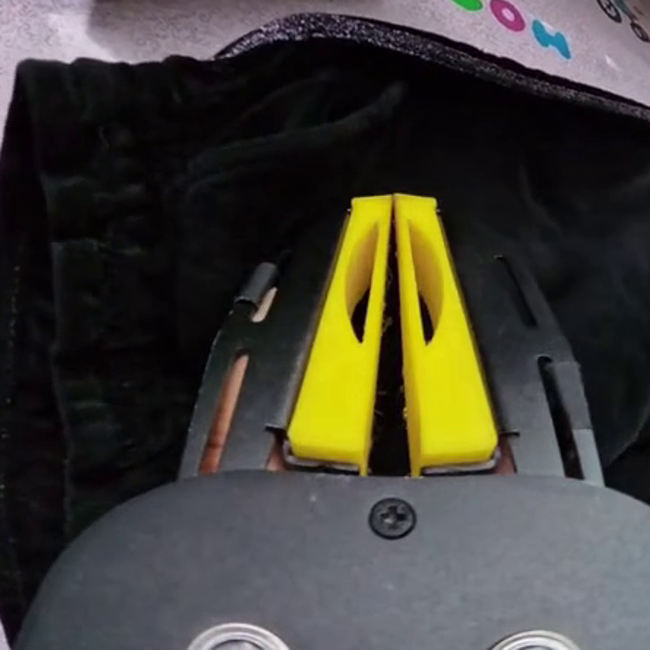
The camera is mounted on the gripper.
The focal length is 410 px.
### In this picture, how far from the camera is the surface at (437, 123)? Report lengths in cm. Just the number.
21.9

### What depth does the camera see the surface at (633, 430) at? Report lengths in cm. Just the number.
24.9

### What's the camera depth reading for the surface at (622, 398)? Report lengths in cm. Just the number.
25.0

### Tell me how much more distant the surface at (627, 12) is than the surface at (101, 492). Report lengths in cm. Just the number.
27.3

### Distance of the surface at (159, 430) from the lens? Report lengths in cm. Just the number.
13.8

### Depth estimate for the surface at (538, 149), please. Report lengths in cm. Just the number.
25.9

